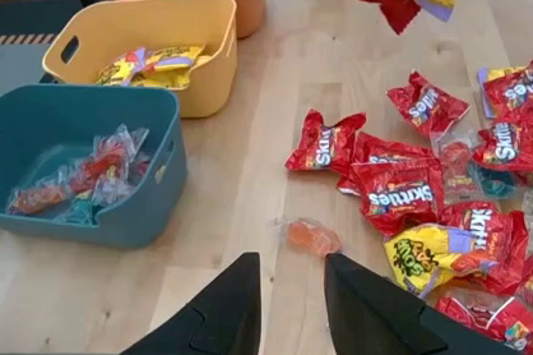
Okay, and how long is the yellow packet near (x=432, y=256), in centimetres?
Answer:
6.3cm.
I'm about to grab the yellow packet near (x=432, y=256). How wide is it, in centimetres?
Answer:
4.5cm.
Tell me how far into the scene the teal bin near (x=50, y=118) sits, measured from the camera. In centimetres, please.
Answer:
43.7cm.
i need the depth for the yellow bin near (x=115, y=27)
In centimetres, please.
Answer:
52.1cm.
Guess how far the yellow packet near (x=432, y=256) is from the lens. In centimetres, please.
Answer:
29.7cm.
